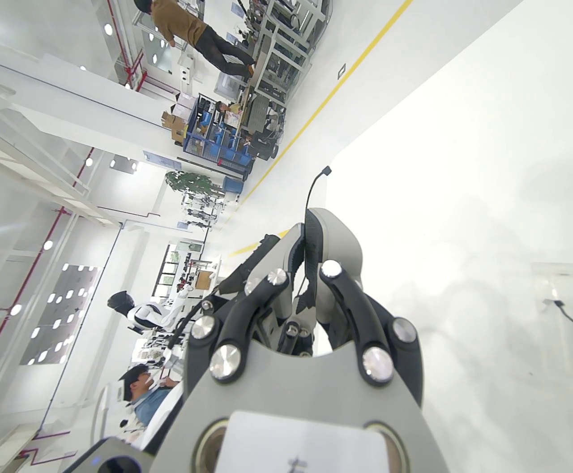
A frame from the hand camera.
So how far away from us is the spot at pixel column 435, row 110 in this picture? Reply in plain English.
The spot at pixel column 435, row 110 appears at a camera distance of 11.9 inches.
depth of the spot at pixel column 163, row 217
Reply in plain English.
The spot at pixel column 163, row 217 sits 229.2 inches from the camera.
Need the closer of the spot at pixel column 259, row 38 and the spot at pixel column 286, row 204 to the camera. Reply in plain English.
Measured from the camera, the closer of the spot at pixel column 259, row 38 and the spot at pixel column 286, row 204 is the spot at pixel column 286, row 204.
For this image, is the spot at pixel column 404, row 341 less than 5 inches away from the camera? Write 1 for yes and 0 for no.
1
The spot at pixel column 484, row 205 — depth? Reply in plain English.
From the viewpoint of this photo, the spot at pixel column 484, row 205 is 8.7 inches away.
What is the depth value of the spot at pixel column 444, row 267? Reply in plain English.
The depth of the spot at pixel column 444, row 267 is 9.4 inches.
